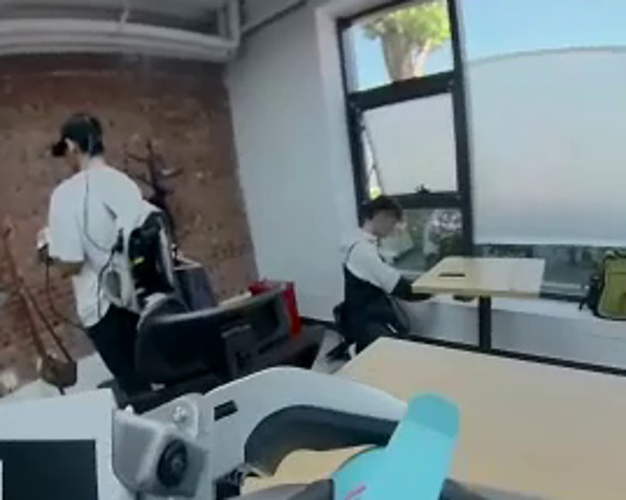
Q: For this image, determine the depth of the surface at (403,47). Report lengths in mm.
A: Around 2445 mm
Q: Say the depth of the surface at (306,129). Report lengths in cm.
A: Around 283.3 cm
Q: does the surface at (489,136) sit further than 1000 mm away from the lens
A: Yes
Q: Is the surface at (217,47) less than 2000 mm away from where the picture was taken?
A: No
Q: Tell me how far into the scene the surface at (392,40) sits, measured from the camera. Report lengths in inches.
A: Around 97.9 in
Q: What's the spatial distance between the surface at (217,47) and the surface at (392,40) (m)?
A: Around 1.374 m
